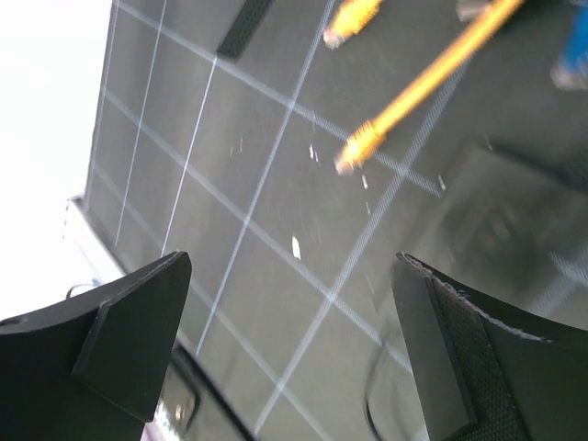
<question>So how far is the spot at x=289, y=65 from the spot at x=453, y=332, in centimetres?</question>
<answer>24.0 cm</answer>
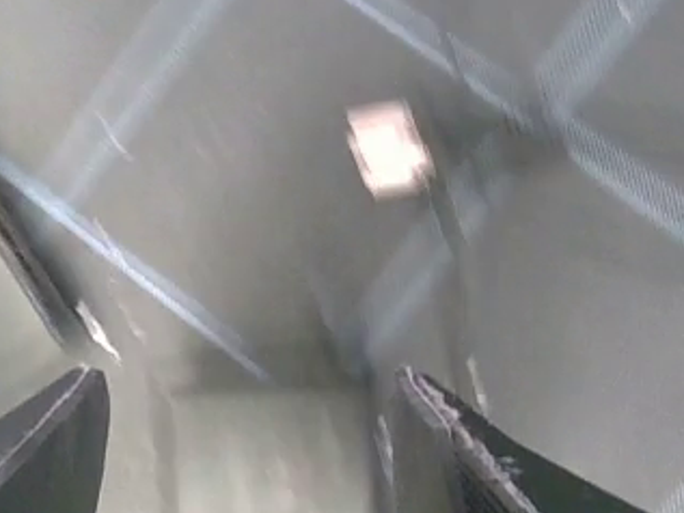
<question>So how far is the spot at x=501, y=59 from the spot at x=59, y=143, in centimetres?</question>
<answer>14.0 cm</answer>
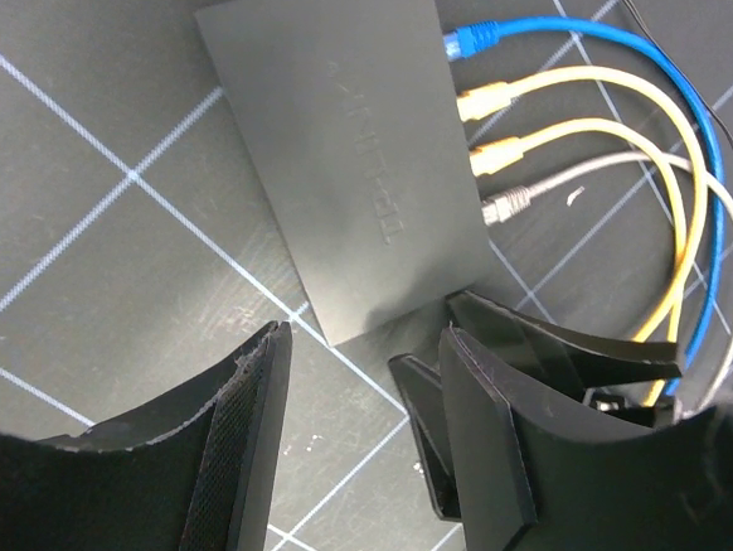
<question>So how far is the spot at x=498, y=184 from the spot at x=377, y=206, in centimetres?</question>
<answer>8.6 cm</answer>
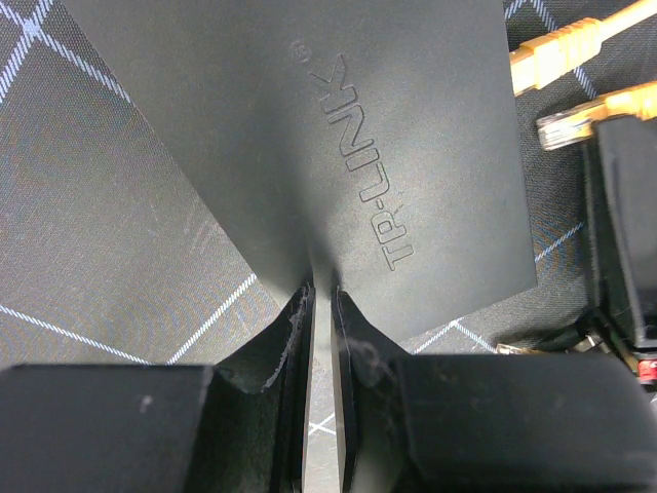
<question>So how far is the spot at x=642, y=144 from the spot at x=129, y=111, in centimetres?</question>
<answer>17.2 cm</answer>
